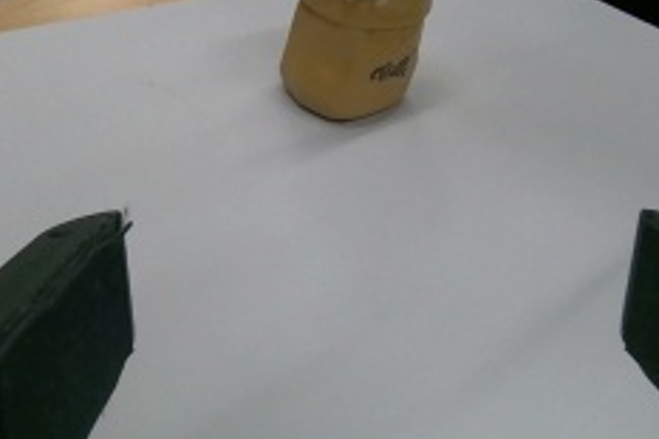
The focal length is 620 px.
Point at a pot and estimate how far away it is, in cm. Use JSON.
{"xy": [357, 38], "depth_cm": 33.2}
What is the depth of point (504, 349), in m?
0.255
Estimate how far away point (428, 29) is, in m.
0.484
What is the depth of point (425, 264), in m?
0.287
